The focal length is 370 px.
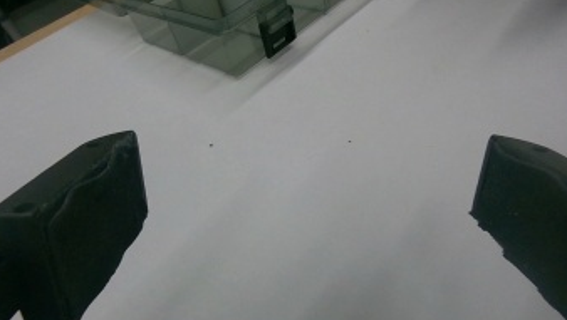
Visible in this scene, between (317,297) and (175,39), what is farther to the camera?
(175,39)

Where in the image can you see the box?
[215, 14]

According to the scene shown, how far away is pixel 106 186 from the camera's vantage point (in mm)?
77

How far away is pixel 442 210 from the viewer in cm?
14.8

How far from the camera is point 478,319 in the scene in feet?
0.387

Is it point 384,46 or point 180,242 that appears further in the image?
point 384,46

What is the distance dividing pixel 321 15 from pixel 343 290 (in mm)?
215

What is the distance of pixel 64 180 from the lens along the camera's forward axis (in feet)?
0.231

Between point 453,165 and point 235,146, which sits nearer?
point 453,165

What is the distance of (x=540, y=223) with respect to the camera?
0.238ft

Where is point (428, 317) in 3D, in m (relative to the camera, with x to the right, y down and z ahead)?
(0.049, 0.053, 0.121)

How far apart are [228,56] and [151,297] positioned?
149mm

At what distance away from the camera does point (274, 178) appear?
17.8 cm

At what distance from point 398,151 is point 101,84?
0.227 meters

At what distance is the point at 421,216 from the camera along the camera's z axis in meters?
0.148

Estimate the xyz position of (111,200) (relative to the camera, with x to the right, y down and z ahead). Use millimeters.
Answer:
(-37, 9, 78)

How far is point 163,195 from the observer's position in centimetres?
18.5

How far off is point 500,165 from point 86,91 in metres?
0.283
